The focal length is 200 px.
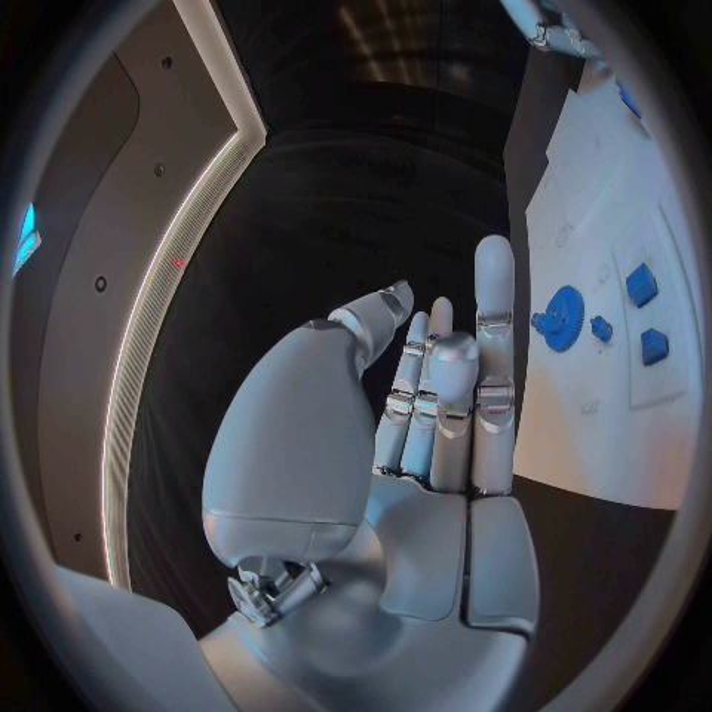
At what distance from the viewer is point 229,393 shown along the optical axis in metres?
0.69

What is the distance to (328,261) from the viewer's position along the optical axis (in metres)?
0.70

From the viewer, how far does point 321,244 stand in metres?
0.73

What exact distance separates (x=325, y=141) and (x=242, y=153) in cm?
63.4

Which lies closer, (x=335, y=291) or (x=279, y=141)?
(x=335, y=291)

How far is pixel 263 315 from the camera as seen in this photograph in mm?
722

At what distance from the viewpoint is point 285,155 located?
956mm

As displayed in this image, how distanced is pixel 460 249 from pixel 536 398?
1.725 feet

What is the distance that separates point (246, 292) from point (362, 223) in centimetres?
52.8

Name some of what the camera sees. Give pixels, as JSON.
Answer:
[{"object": "empty palm", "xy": [427, 552]}, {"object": "blue gear-like disc", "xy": [565, 316]}]

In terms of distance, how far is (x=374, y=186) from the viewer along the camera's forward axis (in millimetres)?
740

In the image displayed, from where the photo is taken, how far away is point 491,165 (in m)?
0.65

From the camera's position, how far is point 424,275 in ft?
2.00

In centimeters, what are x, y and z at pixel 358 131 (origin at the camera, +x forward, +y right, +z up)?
(86.7, -0.4, 102.1)

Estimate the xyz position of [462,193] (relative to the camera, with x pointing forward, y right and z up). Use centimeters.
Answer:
(64.8, 41.2, 52.7)

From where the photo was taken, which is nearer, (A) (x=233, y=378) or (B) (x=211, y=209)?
(A) (x=233, y=378)

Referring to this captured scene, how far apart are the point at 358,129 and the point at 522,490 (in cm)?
137.1
